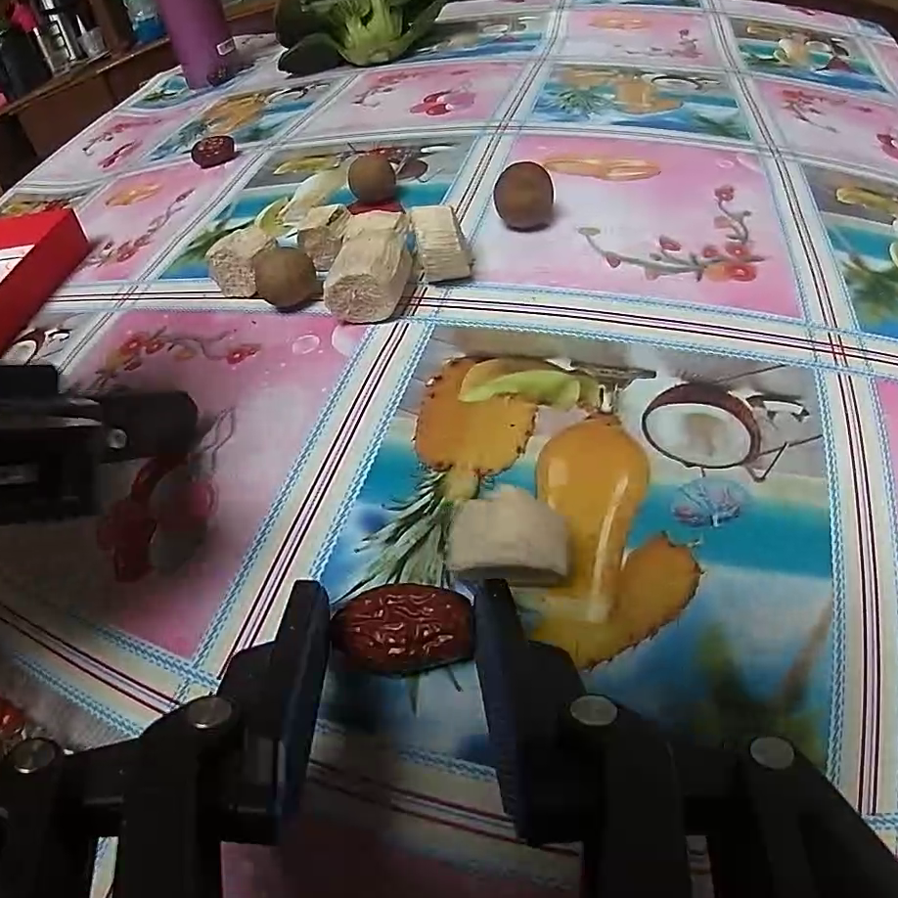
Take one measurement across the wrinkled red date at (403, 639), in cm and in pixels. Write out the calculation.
Physical span ≈ 1.9 cm
Opposite edges: (403, 583), (403, 677)
Span in the image = 677 − 583 = 94 px
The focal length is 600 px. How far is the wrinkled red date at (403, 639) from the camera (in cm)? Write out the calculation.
Depth = focal length × physical span / span in the image = 600 × 1.9 / 94 = 12.1 cm
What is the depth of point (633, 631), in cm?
11.6
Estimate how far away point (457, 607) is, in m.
0.12
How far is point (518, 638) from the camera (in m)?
0.10
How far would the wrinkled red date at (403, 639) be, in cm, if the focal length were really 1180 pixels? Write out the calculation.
Depth = focal length × physical span / span in the image = 1180 × 1.9 / 94 = 23.9 cm
